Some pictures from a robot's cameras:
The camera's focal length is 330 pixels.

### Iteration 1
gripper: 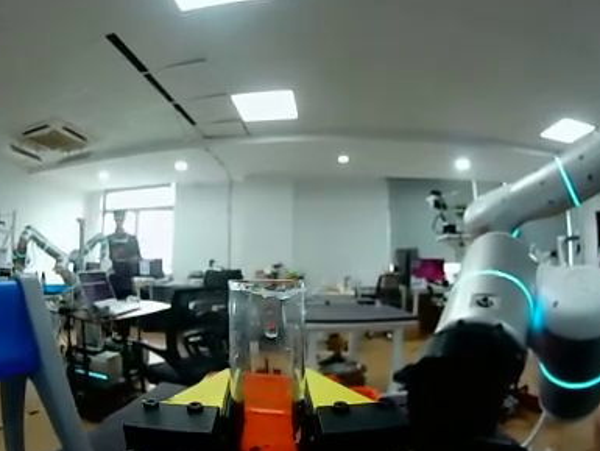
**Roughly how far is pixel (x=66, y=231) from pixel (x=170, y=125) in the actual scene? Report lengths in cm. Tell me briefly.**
About 317 centimetres apart.

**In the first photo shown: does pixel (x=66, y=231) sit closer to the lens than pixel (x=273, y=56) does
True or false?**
false

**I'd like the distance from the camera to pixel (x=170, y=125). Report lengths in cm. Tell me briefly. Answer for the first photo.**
349 centimetres.


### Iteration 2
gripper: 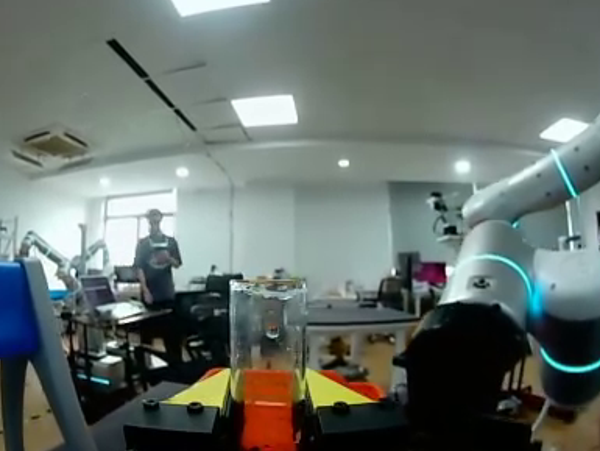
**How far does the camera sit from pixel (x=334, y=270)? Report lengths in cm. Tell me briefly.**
515 centimetres from the camera.

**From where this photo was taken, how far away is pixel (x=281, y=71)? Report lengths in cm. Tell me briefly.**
Pixel (x=281, y=71) sits about 257 centimetres away.

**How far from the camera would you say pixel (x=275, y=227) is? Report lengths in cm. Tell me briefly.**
I'd estimate 528 centimetres.

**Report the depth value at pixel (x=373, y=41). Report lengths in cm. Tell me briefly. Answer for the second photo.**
218 centimetres or so.

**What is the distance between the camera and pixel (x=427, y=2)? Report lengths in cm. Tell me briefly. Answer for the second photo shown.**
I'd estimate 169 centimetres.

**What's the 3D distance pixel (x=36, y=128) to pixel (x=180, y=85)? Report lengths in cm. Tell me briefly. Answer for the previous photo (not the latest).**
The distance is about 196 centimetres.

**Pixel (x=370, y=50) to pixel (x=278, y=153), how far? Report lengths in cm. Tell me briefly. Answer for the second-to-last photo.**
The distance is about 228 centimetres.

